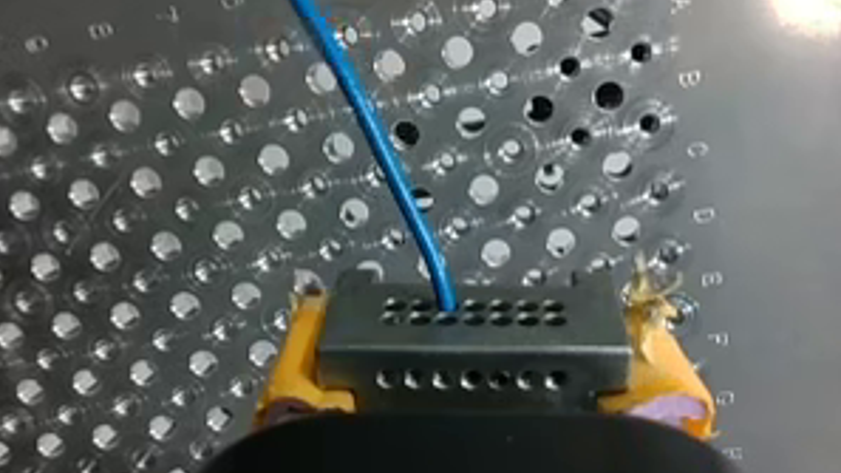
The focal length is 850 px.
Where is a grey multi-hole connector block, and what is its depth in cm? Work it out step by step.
Pixel: (528, 349)
Edges: (321, 341), (627, 341)
Span in the image = 627 - 321 = 306 px
Physical span ~ 4.3 cm
Distance = focal length * physical span / span in the image = 850 * 4.3 / 306 = 11.9 cm
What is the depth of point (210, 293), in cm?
27.1
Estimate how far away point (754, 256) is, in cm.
25.9
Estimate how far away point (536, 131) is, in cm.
25.1
